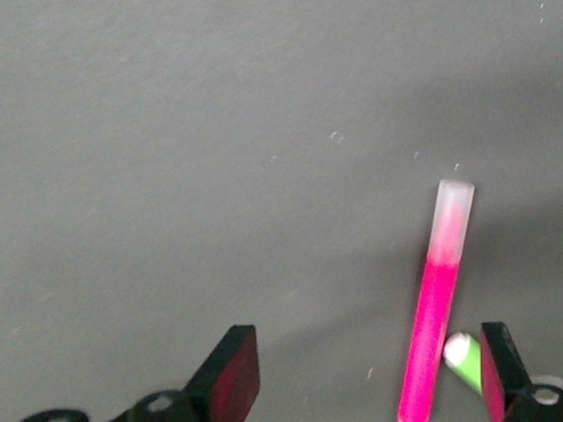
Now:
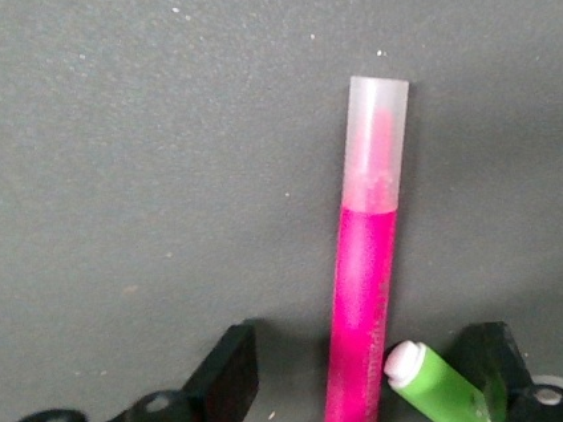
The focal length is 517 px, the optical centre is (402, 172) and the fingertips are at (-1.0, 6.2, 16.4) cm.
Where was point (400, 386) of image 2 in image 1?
[452, 366]
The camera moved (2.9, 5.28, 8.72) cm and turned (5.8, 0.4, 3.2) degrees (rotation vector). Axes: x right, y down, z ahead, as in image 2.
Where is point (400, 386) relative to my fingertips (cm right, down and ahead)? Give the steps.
In image 1: (452, 366)
Lens distortion: small
Corrected for the turn = (452, 366) rotated by (-5.8, -0.4, -3.2) degrees = (463, 425)
Shift in x = 463 - 400 = 63 px
Pixels from centre = 463 - 402 = 61 px
Depth = (focal length × move right - pixels from centre × move ahead) / shift = (517 × 2.9 - 61 × 8.72) / 63 = (1499.3 - 531.92) / 63 = 967.38 / 63 = 15.4 cm
Right of the camera = (x - centre x) × depth / focal length = (400 - 402) × 15.4 / 517 = -0.1 cm
Down from the camera = (y - centre y) × depth / focal length = (386 - 172) × 15.4 / 517 = 6.4 cm
From the fingertips = (right, down, depth) - fingertips = (-0.1, 6.4, 15.4) - (-1.0, 6.2, 16.4) = (0.9, 0.2, -1.0) cm
Is that point where the fingertips would close? yes
